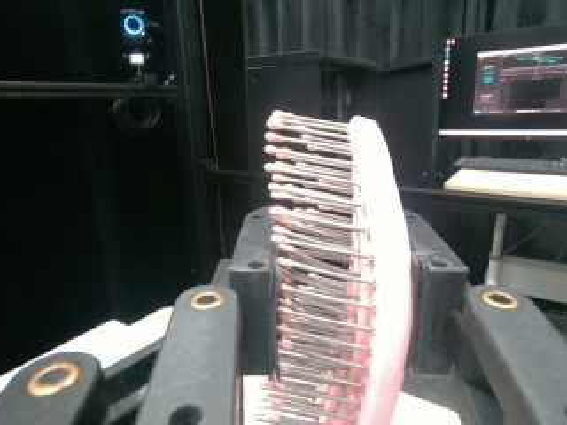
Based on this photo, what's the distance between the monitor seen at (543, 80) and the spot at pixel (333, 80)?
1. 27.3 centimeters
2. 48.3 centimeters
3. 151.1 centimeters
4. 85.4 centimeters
4
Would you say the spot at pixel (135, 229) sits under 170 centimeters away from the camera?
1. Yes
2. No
1
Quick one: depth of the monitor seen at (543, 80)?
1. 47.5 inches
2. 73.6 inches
1
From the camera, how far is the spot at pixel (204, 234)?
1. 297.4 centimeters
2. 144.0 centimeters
2
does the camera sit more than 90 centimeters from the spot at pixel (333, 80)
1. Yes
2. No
1
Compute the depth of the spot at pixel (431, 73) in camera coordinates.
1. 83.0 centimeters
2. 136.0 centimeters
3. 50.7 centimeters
2
